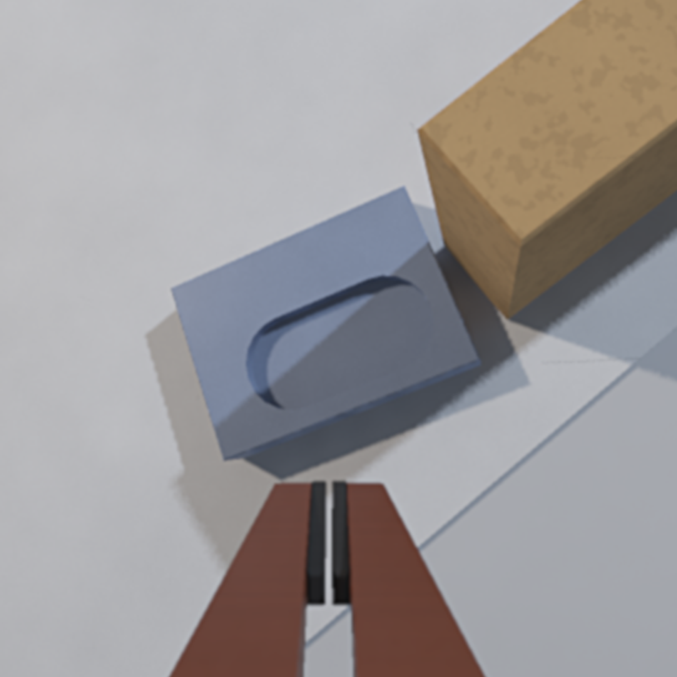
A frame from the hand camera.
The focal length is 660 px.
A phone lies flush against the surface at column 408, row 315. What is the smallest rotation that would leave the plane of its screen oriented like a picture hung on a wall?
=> approximately 90°
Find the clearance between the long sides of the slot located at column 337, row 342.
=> approximately 1.1 inches
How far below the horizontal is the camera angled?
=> approximately 76°
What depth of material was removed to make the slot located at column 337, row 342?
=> approximately 0.2 inches
